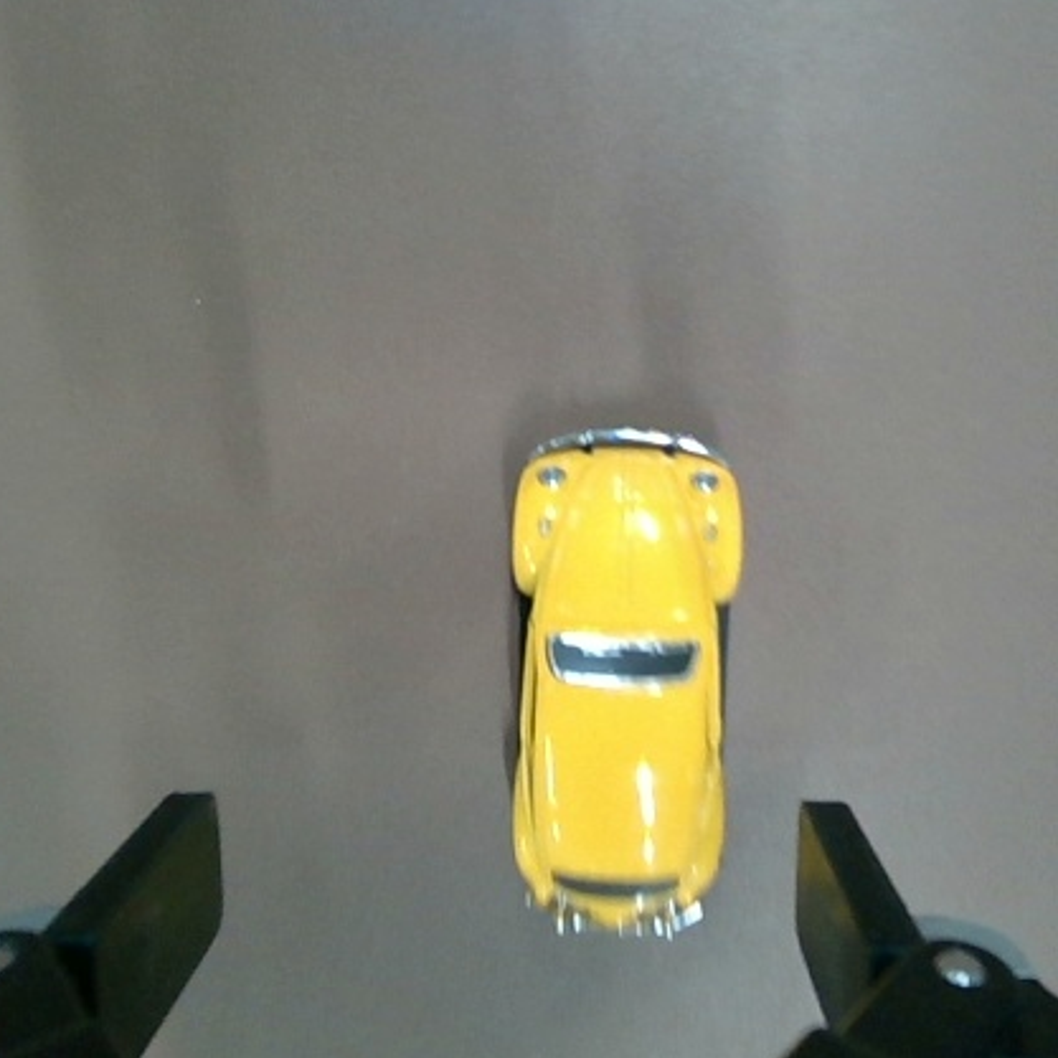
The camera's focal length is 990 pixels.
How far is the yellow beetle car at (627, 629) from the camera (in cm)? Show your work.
Real span ≈ 10.4 cm
Edge pixels: (627, 430), (627, 932)
Span in pixels = 932 − 430 = 502 px
Distance from the camera = focal length × real span / span in pixels = 990 × 10.4 / 502 = 20.5 cm
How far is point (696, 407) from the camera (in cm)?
21.2
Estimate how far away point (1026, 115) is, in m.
0.200
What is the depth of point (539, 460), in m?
0.204
